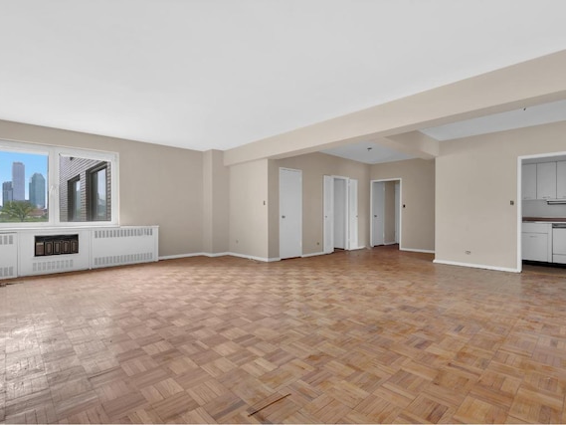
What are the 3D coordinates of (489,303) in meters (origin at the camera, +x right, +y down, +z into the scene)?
(2.39, 1.05, 3.51)

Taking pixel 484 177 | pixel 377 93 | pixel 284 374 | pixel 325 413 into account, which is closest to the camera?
pixel 325 413

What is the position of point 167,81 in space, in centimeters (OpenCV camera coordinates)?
(-133, -152, 346)

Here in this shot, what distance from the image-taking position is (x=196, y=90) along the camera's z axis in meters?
3.73

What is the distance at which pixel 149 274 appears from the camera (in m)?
5.12

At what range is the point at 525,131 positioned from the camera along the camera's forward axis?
17.5 ft

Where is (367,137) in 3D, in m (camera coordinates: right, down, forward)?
(1.28, -1.13, 4.58)

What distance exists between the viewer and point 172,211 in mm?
6907

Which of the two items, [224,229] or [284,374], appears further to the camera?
[224,229]

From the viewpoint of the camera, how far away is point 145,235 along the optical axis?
245 inches

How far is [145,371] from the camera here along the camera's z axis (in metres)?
1.97

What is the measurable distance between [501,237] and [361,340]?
4.61 meters

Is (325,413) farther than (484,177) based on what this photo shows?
No

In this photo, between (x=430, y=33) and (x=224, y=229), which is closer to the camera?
(x=430, y=33)

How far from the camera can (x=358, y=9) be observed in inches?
89.4

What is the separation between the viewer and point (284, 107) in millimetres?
4364

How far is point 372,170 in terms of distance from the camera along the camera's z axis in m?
9.33

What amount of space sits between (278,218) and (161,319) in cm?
403

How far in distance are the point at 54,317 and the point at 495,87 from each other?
518 cm

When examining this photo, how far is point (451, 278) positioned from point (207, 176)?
551cm

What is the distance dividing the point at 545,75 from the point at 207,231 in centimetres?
647

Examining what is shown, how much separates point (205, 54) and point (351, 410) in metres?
3.09

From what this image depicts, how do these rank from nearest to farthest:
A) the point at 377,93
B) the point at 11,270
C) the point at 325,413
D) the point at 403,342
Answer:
the point at 325,413 → the point at 403,342 → the point at 377,93 → the point at 11,270
